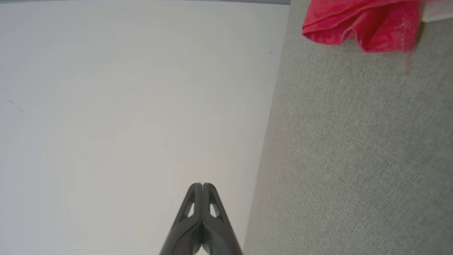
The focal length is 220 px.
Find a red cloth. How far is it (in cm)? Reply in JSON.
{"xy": [373, 18], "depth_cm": 12.4}
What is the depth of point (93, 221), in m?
0.703
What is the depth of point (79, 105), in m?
0.545
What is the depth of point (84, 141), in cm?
58.7
